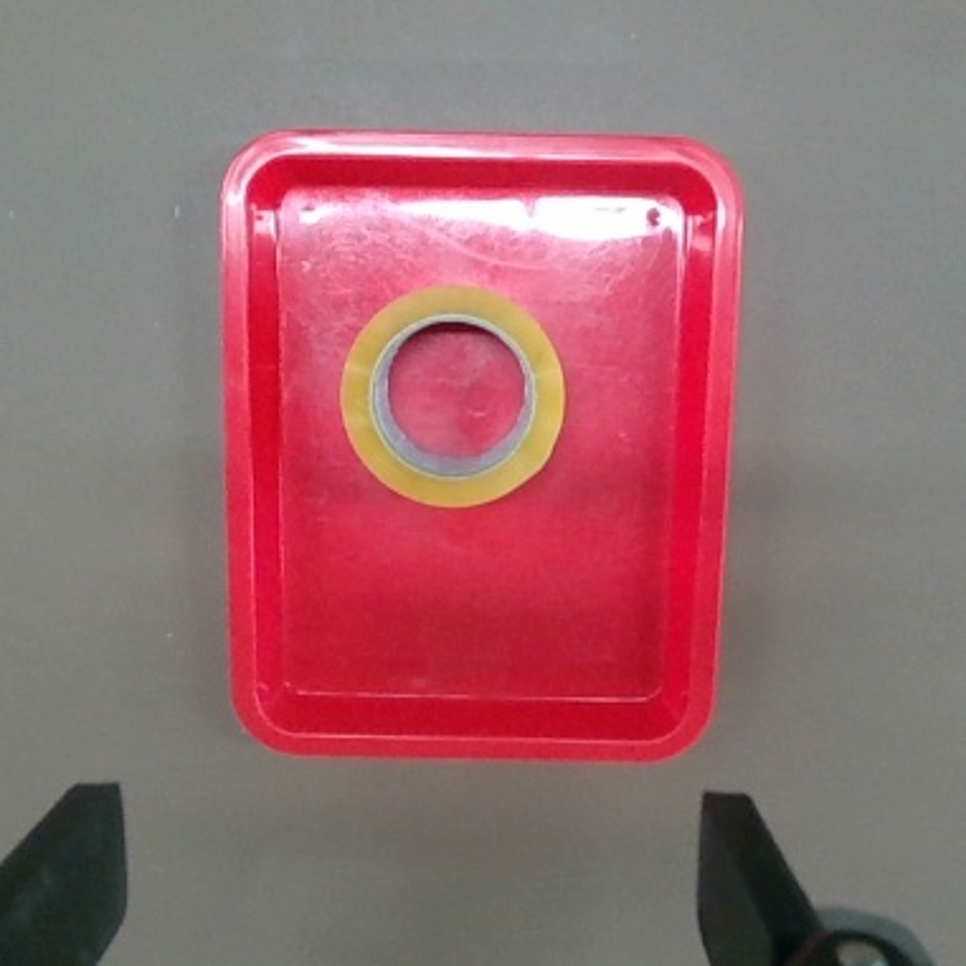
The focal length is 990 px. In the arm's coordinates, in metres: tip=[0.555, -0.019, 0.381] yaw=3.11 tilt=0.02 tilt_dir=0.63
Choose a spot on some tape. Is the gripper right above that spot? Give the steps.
Tape: at (442, 480)
Where the gripper would land: (466, 493)
Error right in the picture ≈ -0.012 m
Error up in the picture ≈ 0.008 m
Picture right, in the arm's axes = (cos(yaw), sin(yaw)) = (cos(3.11), sin(3.11)) = (-1.000, 0.032)
Picture up, in the arm's axes = (-sin(yaw), cos(yaw)) = (-0.032, -1.000)
Move = error right × picture right + error up × picture up = -0.012 × (-1.000, 0.032) + 0.008 × (-0.032, -1.000) = (0.012, -0.008) m
Goal = tip + move = (0.555, -0.019) + (0.012, -0.008) = (0.567, -0.027) m
Distance to move = √(0.012² + (-0.008)²) = 0.014 m
Lined up (within 0.02 m)? 0.014 < 0.02, so yes
